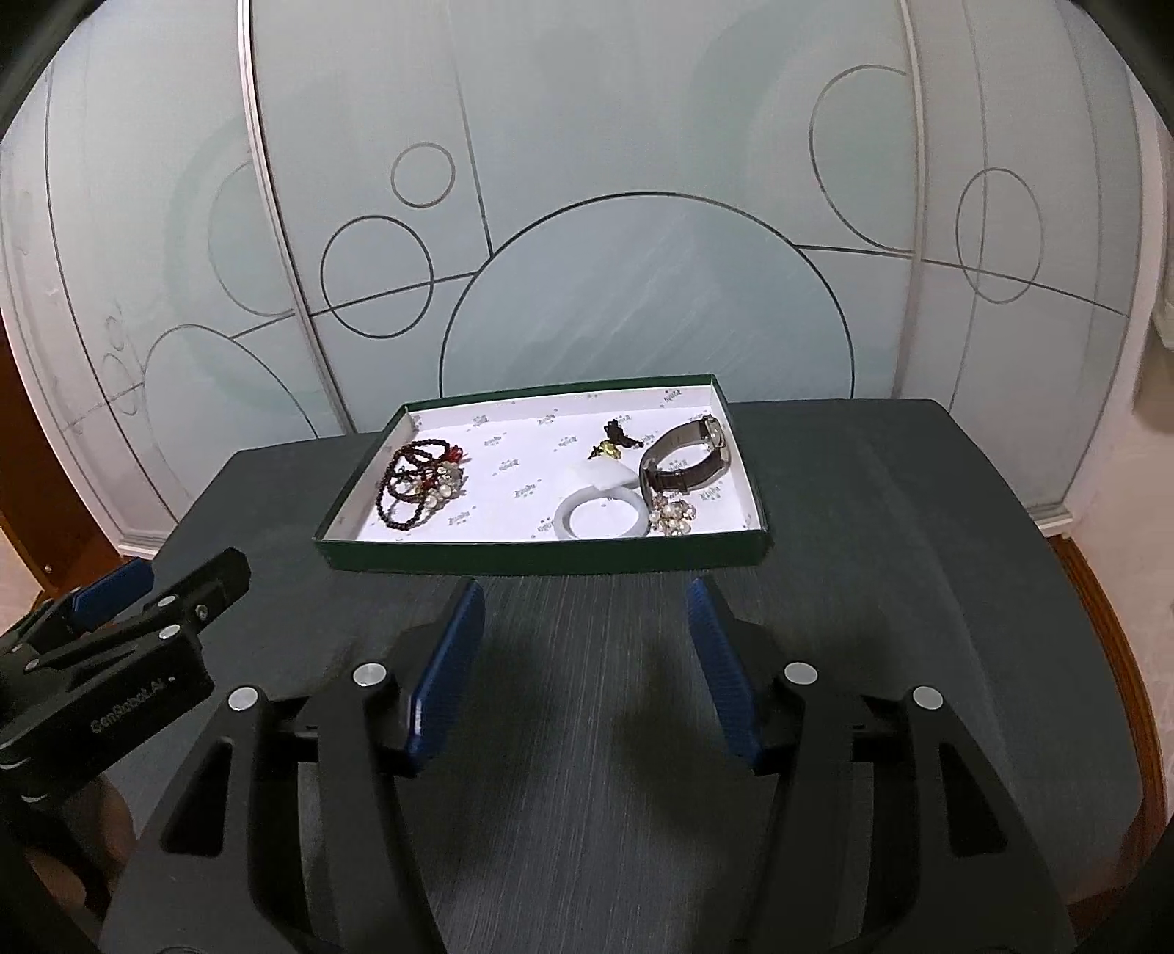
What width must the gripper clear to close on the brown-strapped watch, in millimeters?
75 mm.

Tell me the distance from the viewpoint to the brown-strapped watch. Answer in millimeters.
387 mm.

